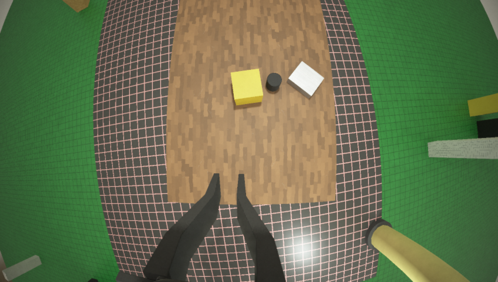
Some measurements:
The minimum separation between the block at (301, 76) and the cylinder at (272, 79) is 1.9 centimetres.
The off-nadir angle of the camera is 2°.
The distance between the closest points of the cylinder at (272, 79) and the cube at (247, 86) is 1.6 centimetres.
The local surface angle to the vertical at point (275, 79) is 90°.
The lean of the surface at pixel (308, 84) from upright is 90°.
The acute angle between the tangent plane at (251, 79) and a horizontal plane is 0°.
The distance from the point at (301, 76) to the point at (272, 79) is 7.7 centimetres.
